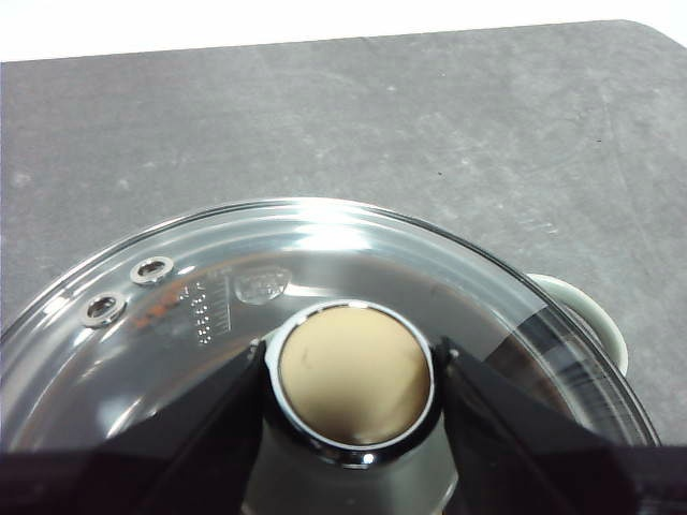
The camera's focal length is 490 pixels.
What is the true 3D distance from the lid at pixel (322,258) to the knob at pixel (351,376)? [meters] about 0.108 meters
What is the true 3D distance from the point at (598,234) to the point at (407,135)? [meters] about 0.215 meters
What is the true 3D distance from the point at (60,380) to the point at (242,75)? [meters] about 0.456 meters
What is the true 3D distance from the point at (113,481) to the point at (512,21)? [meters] about 0.836 meters
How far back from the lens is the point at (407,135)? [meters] about 0.527 meters
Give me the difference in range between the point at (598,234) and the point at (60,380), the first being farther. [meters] about 0.284 meters
